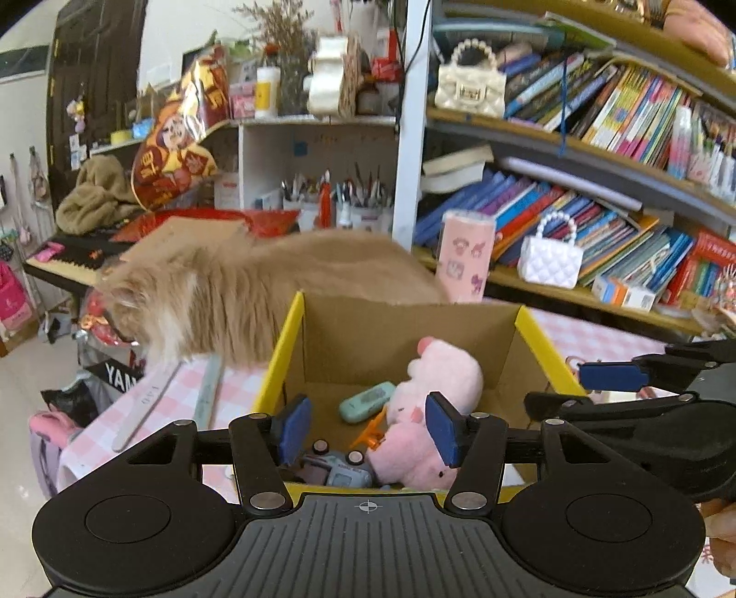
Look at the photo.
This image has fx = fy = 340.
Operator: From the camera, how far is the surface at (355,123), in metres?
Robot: 0.623 m.
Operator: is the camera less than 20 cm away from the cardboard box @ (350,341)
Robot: no
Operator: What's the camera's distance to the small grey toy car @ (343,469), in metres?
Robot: 0.246 m.
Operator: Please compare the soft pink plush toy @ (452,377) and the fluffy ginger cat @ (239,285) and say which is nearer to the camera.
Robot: Pretty sure it's the soft pink plush toy.
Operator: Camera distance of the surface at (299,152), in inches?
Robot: About 35.8 in from the camera.
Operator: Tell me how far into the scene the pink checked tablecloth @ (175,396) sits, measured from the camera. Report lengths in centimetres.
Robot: That's 34.6 cm.
